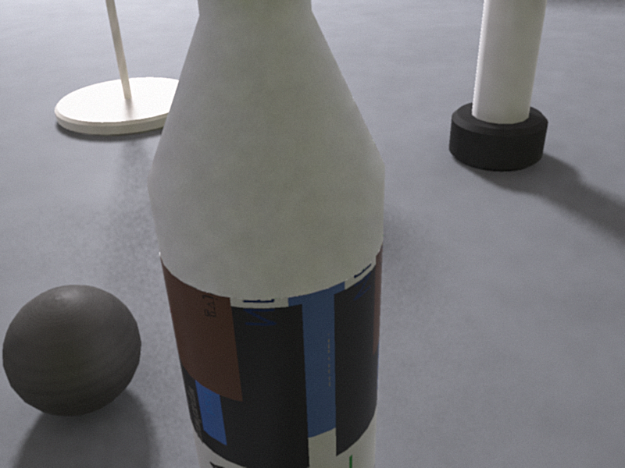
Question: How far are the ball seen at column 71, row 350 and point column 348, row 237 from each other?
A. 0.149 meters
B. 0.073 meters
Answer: A

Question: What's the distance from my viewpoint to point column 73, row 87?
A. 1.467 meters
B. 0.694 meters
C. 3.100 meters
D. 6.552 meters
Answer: B

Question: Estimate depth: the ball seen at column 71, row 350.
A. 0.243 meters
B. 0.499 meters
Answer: A

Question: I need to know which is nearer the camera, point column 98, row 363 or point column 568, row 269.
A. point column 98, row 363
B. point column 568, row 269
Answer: A

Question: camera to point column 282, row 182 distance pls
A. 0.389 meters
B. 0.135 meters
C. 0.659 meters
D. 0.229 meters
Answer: B

